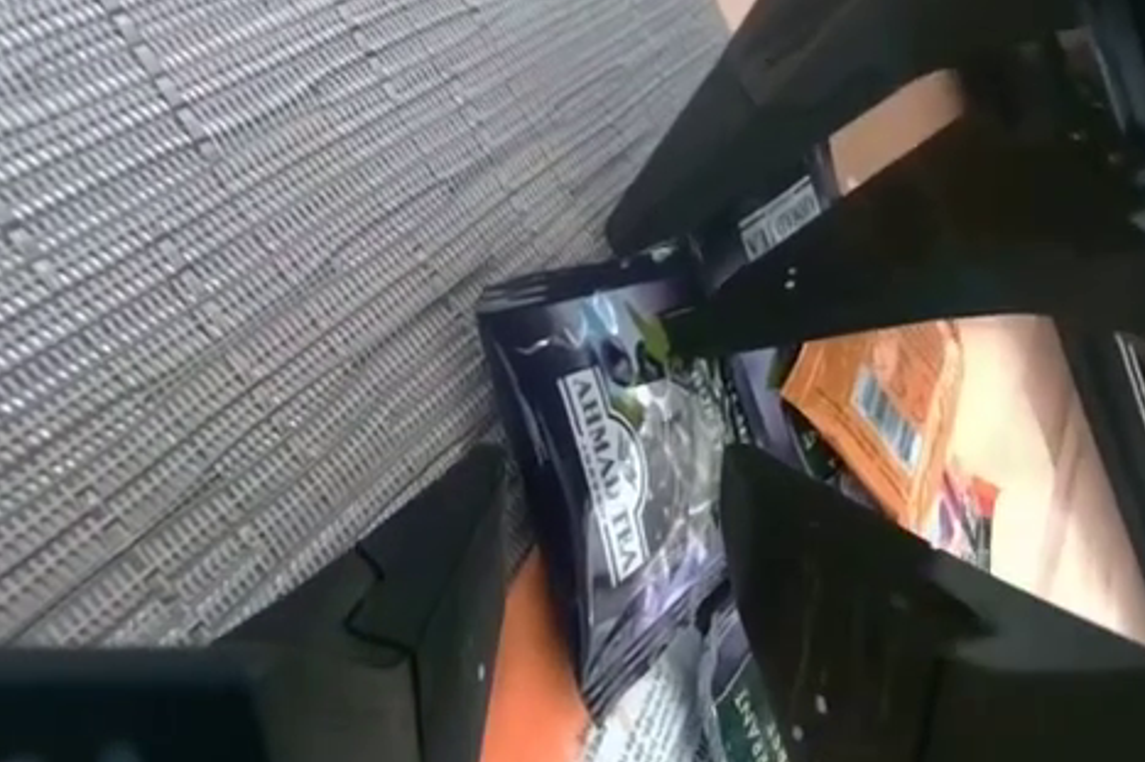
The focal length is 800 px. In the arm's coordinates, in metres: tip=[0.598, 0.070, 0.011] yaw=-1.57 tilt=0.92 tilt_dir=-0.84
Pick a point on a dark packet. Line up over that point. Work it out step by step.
Dark packet: pixel (604, 464)
Spot straight below the gripper: (545, 491)
Gap right in the picture ~ 0.011 m
Gap up in the picture ~ 0.004 m
Picture right, in the arm's axes = (cos(yaw), sin(yaw)) = (cos(-1.57), sin(-1.57)) = (0.001, -1.000)
Picture up, in the arm's axes = (-sin(yaw), cos(yaw)) = (1.000, 0.001)
Move = gap right * picture right + gap up * picture up = 0.011 * (0.001, -1.000) + 0.004 * (1.000, 0.001) = (0.004, -0.011) m
Goal = tip + move = (0.598, 0.070) + (0.004, -0.011) = (0.602, 0.059) m
Distance to move = sqrt(0.004**2 + (-0.011)**2) = 0.012 m
Lined up already (within 0.02 m)? 0.012 < 0.02, so yes
